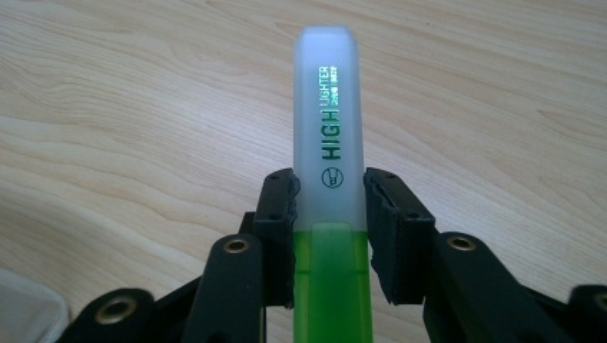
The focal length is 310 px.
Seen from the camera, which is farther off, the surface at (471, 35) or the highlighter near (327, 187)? The surface at (471, 35), it's more distant.
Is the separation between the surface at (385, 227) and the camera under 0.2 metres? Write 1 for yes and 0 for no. 1
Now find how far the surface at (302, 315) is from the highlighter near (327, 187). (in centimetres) Somewhere around 3.6 centimetres.
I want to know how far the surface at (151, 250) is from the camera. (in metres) Close to 0.187 metres.
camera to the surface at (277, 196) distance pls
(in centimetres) Depth: 8.2 centimetres.
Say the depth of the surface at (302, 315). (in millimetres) It's about 81 millimetres away.
